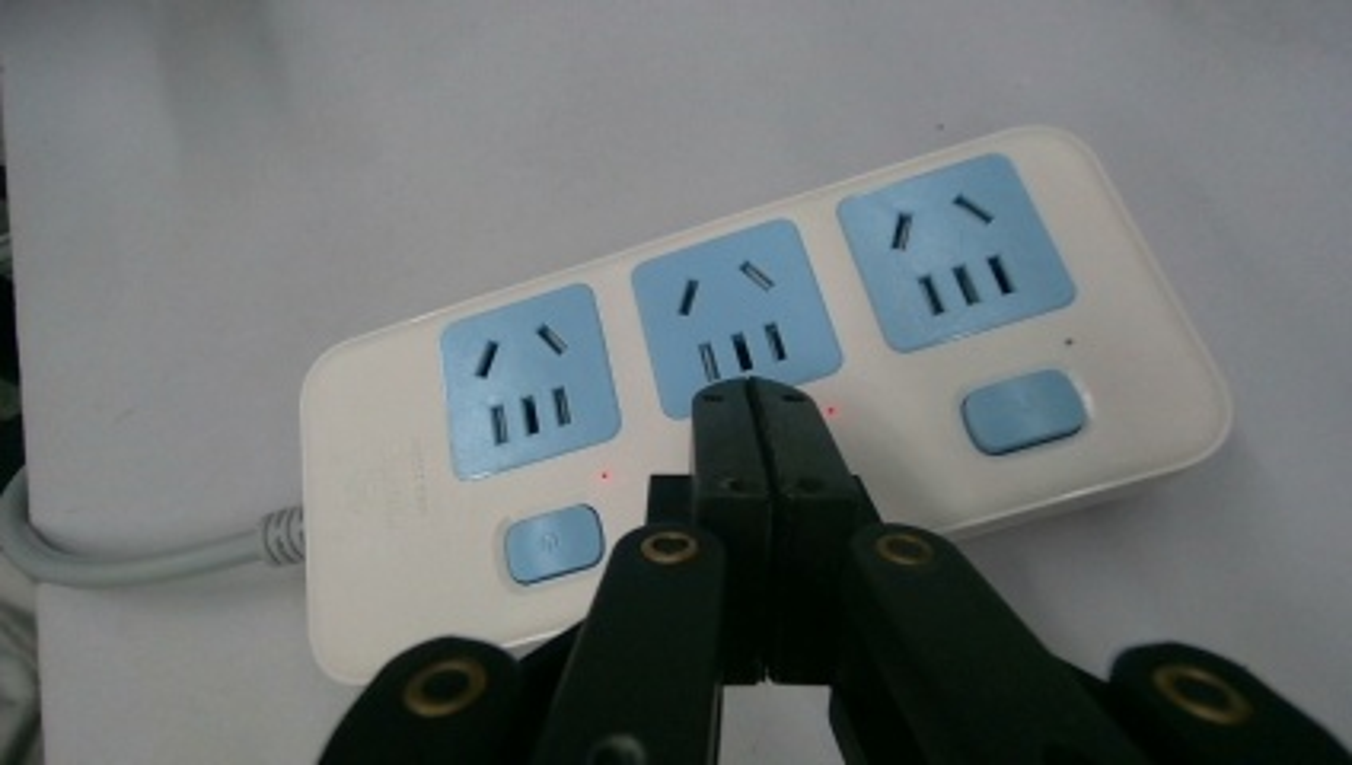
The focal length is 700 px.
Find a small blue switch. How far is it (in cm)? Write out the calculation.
Pixel: (1025, 412)
Edge pixels: (967, 428), (1080, 396)
Size in the image = sqrt((1080 - 967)**2 + (428 - 396)**2) = 117 px
Real size ~ 1.9 cm
Distance from the camera = focal length * real size / size in the image = 700 * 1.9 / 117 = 11.4 cm
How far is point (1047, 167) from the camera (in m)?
0.130
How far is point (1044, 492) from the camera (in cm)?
11.2
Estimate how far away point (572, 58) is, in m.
0.203
